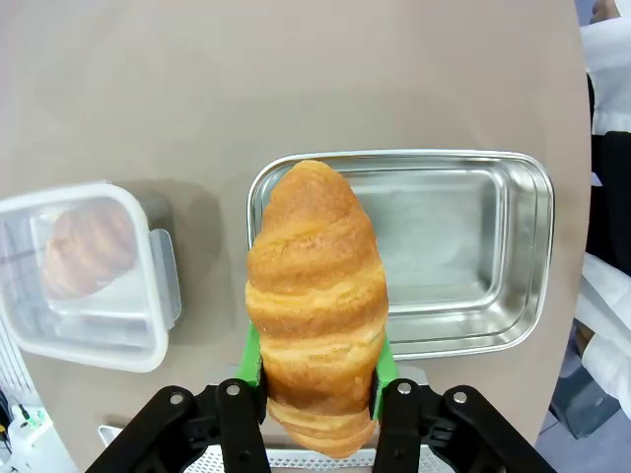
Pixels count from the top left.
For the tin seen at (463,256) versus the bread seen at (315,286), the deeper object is the tin.
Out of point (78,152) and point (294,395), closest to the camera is point (294,395).
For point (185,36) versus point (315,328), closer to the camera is point (315,328).
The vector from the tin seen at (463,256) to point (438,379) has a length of 0.111m.
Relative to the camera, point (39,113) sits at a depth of 0.246m.
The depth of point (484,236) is 0.245m.
